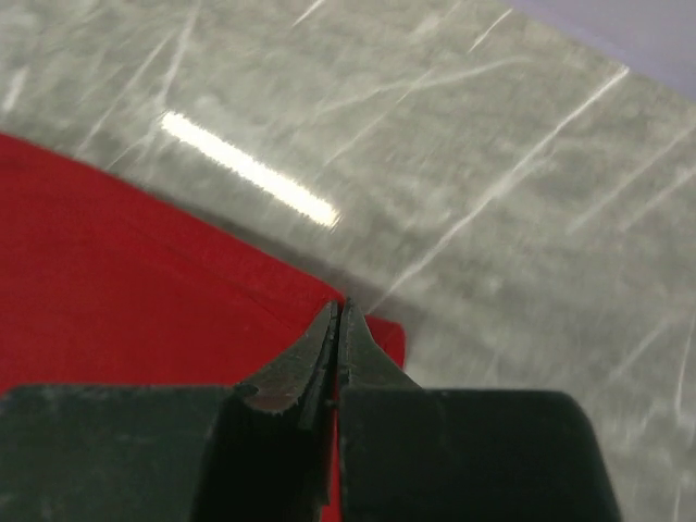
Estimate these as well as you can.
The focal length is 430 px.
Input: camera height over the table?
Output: 0.239 meters
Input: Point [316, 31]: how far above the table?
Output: 0.000 meters
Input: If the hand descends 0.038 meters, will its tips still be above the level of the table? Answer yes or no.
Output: Yes
